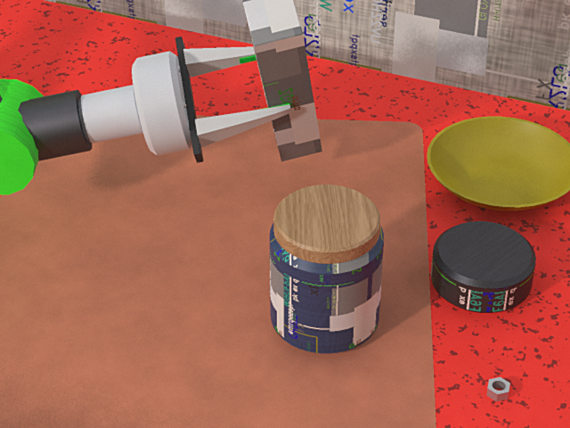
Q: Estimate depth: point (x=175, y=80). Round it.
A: The camera sees point (x=175, y=80) at a depth of 101 cm.
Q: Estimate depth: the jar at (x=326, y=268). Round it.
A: The camera sees the jar at (x=326, y=268) at a depth of 93 cm.
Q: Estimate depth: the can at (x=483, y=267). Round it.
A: The camera sees the can at (x=483, y=267) at a depth of 102 cm.
